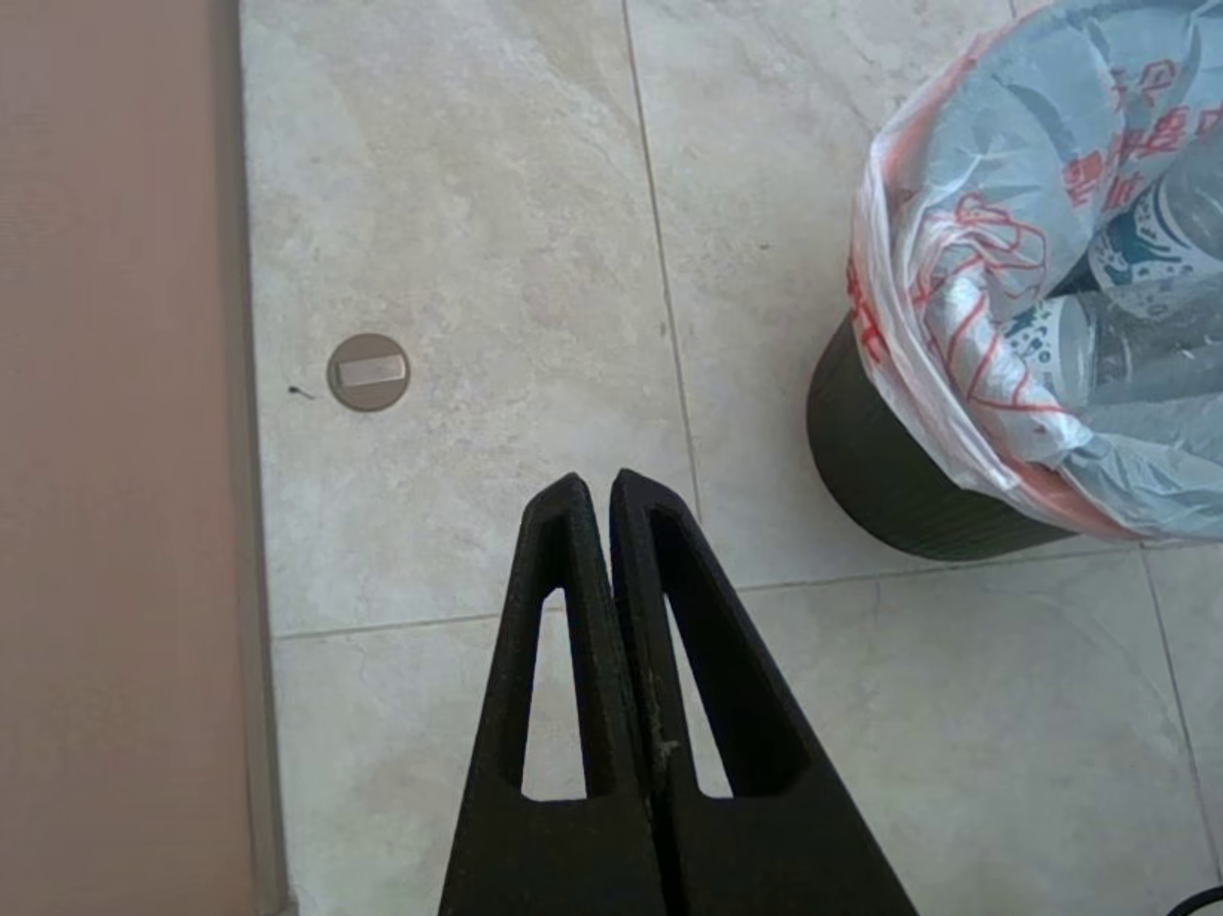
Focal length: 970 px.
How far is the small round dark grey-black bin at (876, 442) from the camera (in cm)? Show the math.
Physical size ≈ 16.1 cm
Opposite edges: (812, 380), (994, 556)
Size in the image = √((994 - 812)² + (556 - 380)²) = 253 px
Distance = focal length × physical size / size in the image = 970 × 16.1 / 253 = 61.7 cm
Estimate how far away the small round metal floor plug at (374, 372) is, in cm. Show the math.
Physical size ≈ 5.8 cm
Opposite edges: (328, 372), (408, 372)
Size in the image = 408 - 328 = 80 px
Distance = focal length × physical size / size in the image = 970 × 5.8 / 80 = 70.3 cm
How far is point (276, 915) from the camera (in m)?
0.58
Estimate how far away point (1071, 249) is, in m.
0.43
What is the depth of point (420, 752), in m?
0.64
